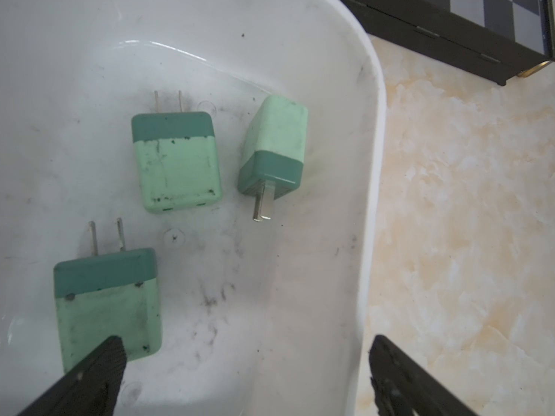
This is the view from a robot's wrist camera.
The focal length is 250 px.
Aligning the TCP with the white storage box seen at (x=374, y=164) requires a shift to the right.
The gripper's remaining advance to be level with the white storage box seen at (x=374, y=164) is 2 inches.
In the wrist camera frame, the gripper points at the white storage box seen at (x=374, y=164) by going up.
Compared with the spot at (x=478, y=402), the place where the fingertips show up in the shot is higher.
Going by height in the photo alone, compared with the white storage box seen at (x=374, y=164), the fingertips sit lower.
